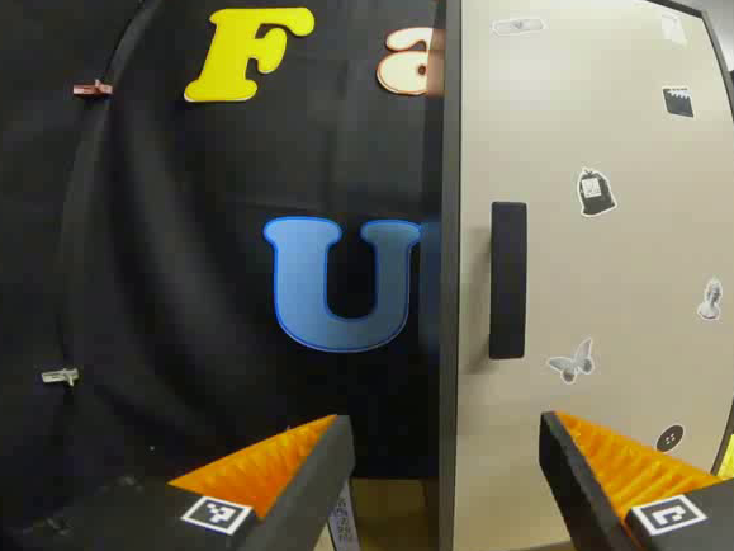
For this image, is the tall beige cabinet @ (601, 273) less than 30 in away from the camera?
yes

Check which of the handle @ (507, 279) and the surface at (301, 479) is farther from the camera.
It's the handle @ (507, 279).

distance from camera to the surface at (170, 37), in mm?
Estimated at 767 mm.

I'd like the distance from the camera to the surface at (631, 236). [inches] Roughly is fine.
The depth is 13 in.

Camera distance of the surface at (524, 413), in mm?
Estimated at 342 mm.

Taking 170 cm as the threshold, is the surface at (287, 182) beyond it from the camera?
no

